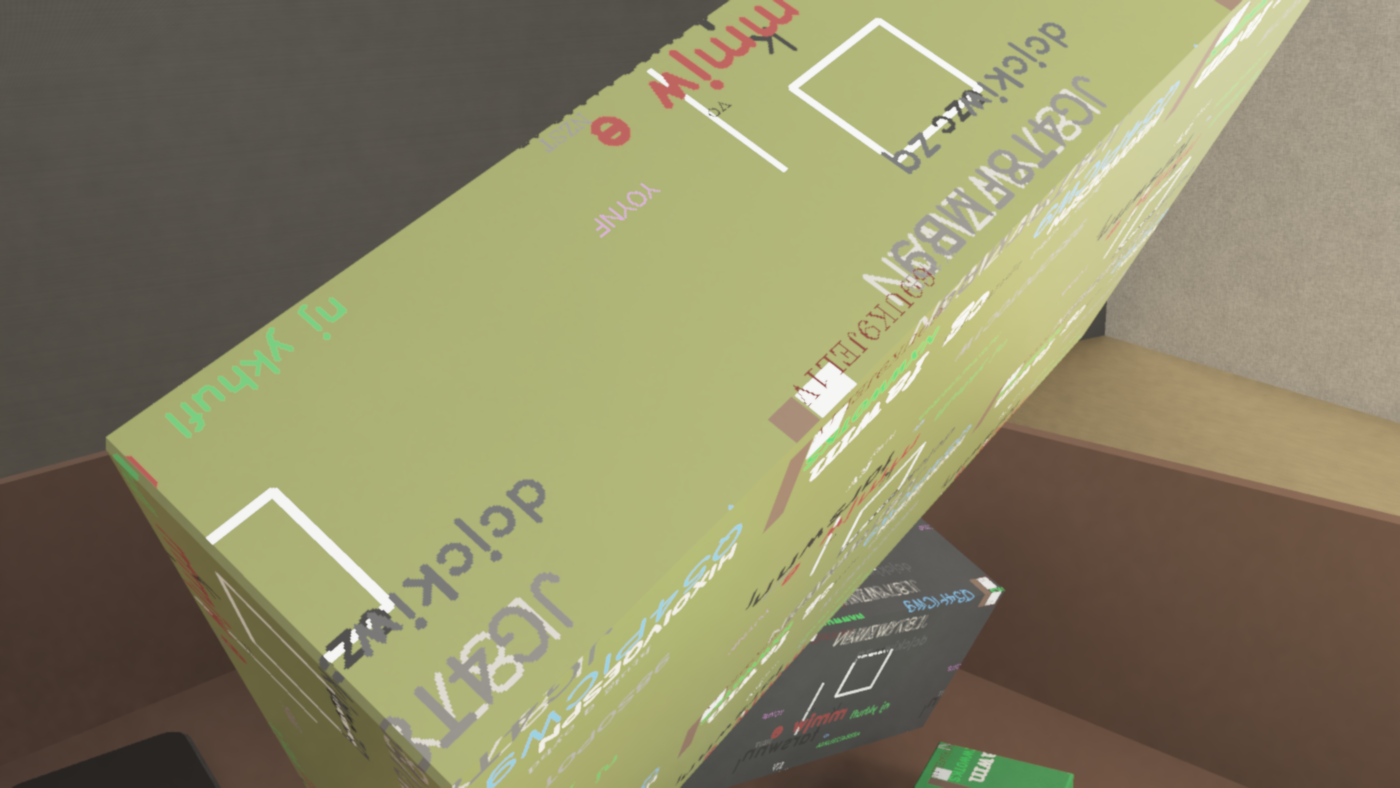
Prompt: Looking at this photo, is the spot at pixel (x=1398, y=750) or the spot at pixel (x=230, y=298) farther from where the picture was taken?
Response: In terms of distance to the camera, between the spot at pixel (x=1398, y=750) and the spot at pixel (x=230, y=298) the larger belongs to the spot at pixel (x=230, y=298).

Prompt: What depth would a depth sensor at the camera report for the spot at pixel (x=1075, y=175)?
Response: The camera sees the spot at pixel (x=1075, y=175) at a depth of 18.0 centimetres.

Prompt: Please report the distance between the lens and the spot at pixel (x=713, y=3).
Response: The scene depth at the spot at pixel (x=713, y=3) is 282.6 centimetres.

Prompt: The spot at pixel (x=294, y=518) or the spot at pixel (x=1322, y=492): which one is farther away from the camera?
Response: Checking the spot at pixel (x=294, y=518) against the spot at pixel (x=1322, y=492), the farther from the camera turns out to be the spot at pixel (x=1322, y=492).

